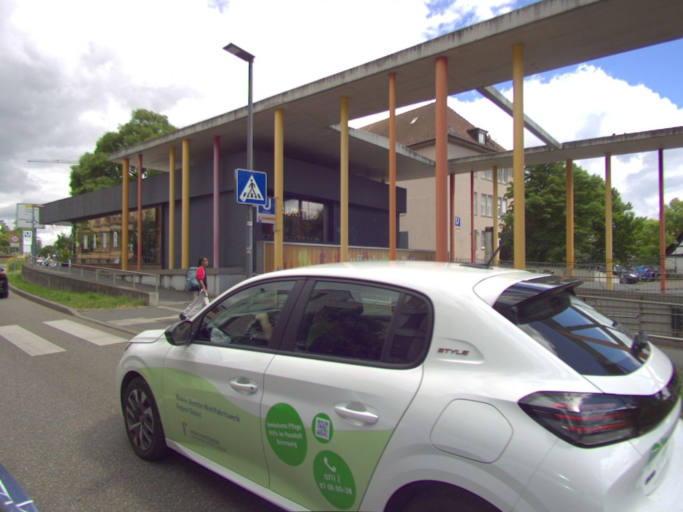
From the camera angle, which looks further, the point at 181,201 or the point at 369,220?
the point at 369,220

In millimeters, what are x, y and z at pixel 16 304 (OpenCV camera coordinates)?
(-11284, 1635, 14444)

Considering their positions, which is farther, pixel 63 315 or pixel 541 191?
pixel 541 191

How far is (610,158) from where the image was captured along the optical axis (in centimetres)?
1871

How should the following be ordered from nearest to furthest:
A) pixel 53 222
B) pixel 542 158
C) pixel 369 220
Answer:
pixel 542 158
pixel 369 220
pixel 53 222

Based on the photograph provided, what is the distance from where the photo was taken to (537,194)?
30.1 meters

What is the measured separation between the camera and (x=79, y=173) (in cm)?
4513

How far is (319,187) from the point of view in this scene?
1908 cm

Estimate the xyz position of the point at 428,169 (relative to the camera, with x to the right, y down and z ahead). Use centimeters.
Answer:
(454, -441, 2247)

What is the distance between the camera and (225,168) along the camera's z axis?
56.4 ft

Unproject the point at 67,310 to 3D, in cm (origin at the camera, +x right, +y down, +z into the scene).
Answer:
(-753, 145, 1147)

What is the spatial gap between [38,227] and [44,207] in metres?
2.21

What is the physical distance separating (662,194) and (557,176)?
12.3 metres

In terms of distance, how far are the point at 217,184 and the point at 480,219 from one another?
31058mm

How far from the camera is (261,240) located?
16936mm

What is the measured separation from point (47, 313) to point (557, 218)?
28.7 m

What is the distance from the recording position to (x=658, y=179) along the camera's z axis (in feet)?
59.0

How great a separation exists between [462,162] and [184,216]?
13361mm

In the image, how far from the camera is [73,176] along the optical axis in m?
46.4

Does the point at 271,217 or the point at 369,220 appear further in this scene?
the point at 369,220

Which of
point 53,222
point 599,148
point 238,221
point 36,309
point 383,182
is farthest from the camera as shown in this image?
point 53,222

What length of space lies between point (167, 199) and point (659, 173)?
70.4ft

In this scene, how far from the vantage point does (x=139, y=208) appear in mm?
20370
